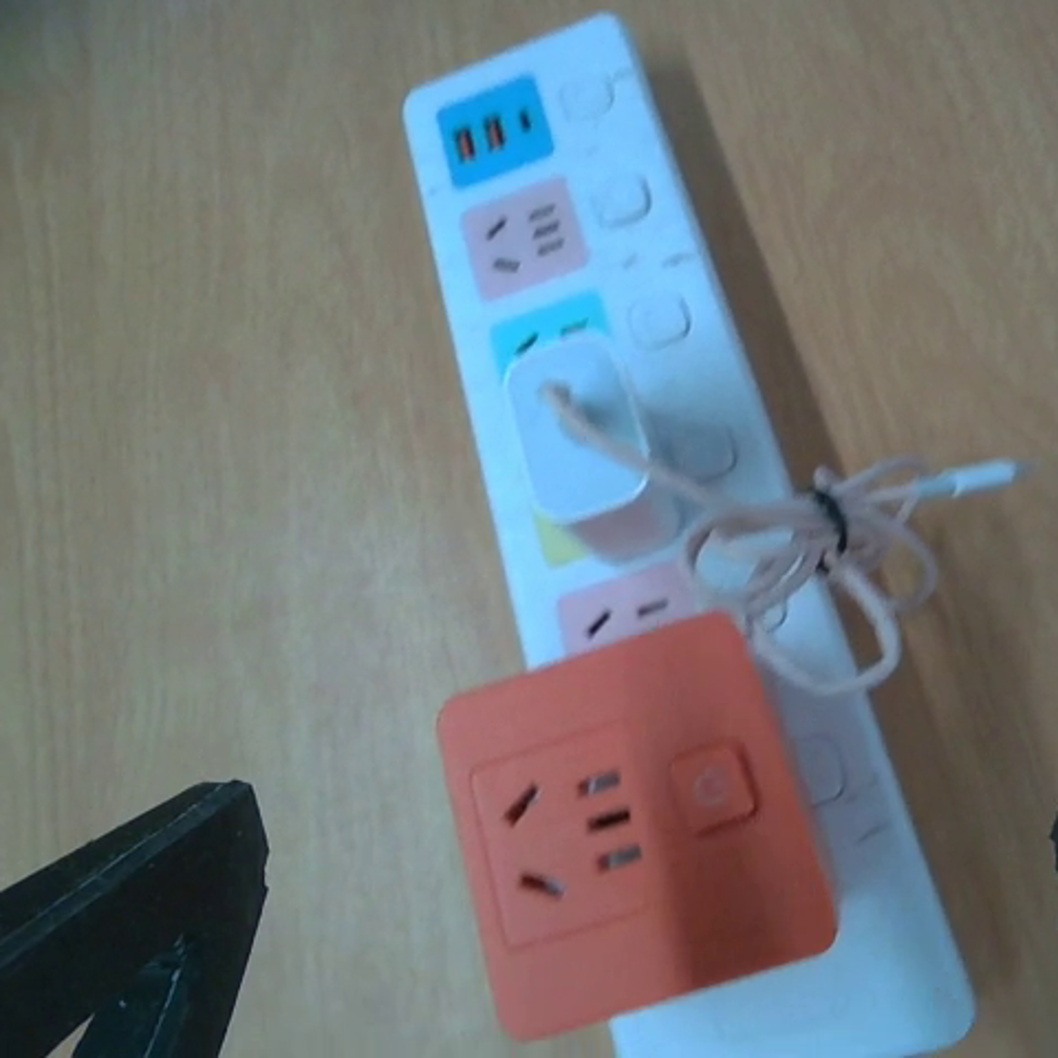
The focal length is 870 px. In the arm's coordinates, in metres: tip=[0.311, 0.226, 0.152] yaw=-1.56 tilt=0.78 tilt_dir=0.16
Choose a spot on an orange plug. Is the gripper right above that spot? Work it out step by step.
Orange plug: pixel (640, 849)
Going straight down, the gripper lands at: (702, 824)
Error right in the image ≈ -0.010 m
Error up in the image ≈ -0.004 m
Image right, in the arm's axes = (cos(yaw), sin(yaw)) = (cos(-1.56), sin(-1.56)) = (0.011, -1.000)
Image up, in the arm's axes = (-sin(yaw), cos(yaw)) = (1.000, 0.011)
Move = error right * image right + error up * image up = -0.010 * (0.011, -1.000) + (-0.004) * (1.000, 0.011) = (-0.004, 0.010) m
Goal = tip + move = (0.311, 0.226) + (-0.004, 0.010) = (0.307, 0.236) m
Length of the move = sqrt((-0.004)^2 + 0.010^2) = 0.011 m
Lined up (within 0.02 m)? 0.011 < 0.02, so yes
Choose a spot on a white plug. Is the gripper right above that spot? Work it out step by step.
White plug: pixel (605, 501)
Going straight down, the gripper lands at: (702, 824)
Error right in the image ≈ -0.021 m
Error up in the image ≈ 0.064 m
Image right, in the arm's axes = (cos(yaw), sin(yaw)) = (cos(-1.56), sin(-1.56)) = (0.011, -1.000)
Image up, in the arm's axes = (-sin(yaw), cos(yaw)) = (1.000, 0.011)
Move = error right * image right + error up * image up = -0.021 * (0.011, -1.000) + 0.064 * (1.000, 0.011) = (0.064, 0.022) m
Goal = tip + move = (0.311, 0.226) + (0.064, 0.022) = (0.375, 0.248) m
Length of the move = sqrt(0.064^2 + 0.022^2) = 0.068 m
Lined up (within 0.02 m)? 0.068 >= 0.02, so no
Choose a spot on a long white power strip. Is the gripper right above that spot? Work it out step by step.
Long white power strip: pixel (560, 221)
Going straight down, the gripper lands at: (702, 824)
Error right in the image ≈ -0.044 m
Error up in the image ≈ 0.167 m
Image right, in the arm's axes = (cos(yaw), sin(yaw)) = (cos(-1.56), sin(-1.56)) = (0.011, -1.000)
Image up, in the arm's axes = (-sin(yaw), cos(yaw)) = (1.000, 0.011)
Move = error right * image right + error up * image up = -0.044 * (0.011, -1.000) + 0.167 * (1.000, 0.011) = (0.167, 0.046) m
Goal = tip + move = (0.311, 0.226) + (0.167, 0.046) = (0.478, 0.272) m
Length of the move = sqrt(0.167^2 + 0.046^2) = 0.173 m
Lined up (within 0.02 m)? 0.173 >= 0.02, so no
